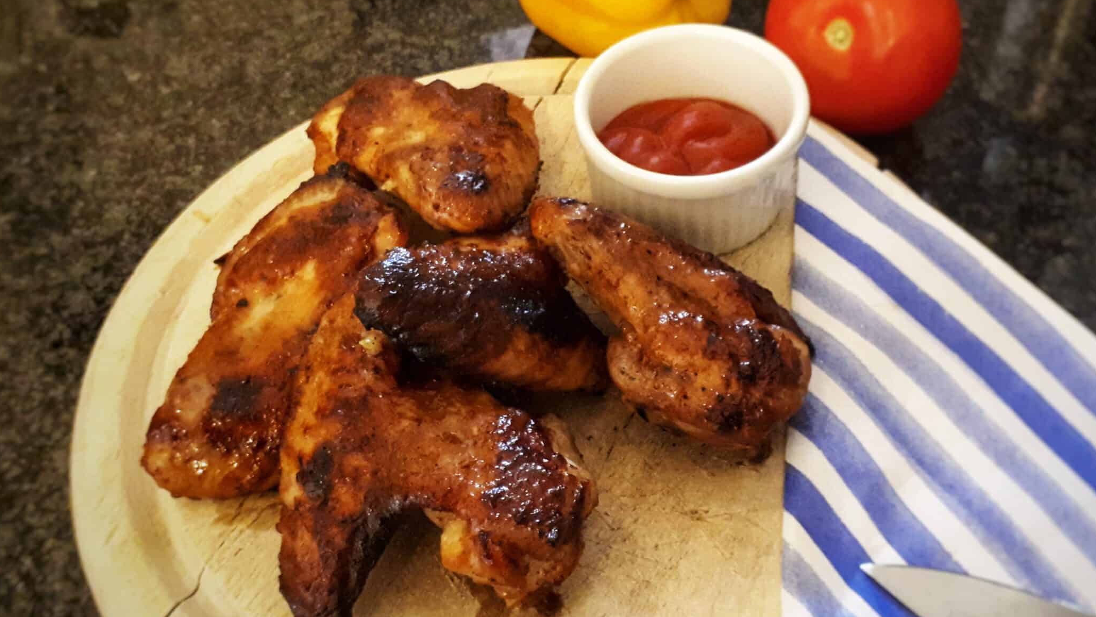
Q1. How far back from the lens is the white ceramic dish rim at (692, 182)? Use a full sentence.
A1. From where the picture was taken, the white ceramic dish rim at (692, 182) is about 13.6 inches away.

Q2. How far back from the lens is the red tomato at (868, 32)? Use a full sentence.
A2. From where the picture was taken, the red tomato at (868, 32) is about 16.2 inches away.

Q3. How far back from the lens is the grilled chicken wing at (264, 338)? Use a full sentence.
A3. From where the picture was taken, the grilled chicken wing at (264, 338) is about 12.9 inches away.

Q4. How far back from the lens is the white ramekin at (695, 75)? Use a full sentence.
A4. From where the picture was taken, the white ramekin at (695, 75) is about 15.2 inches away.

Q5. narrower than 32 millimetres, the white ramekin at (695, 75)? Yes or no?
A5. No

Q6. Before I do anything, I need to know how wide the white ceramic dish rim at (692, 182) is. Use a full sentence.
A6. For the white ceramic dish rim at (692, 182), the width is 2.7 inches.

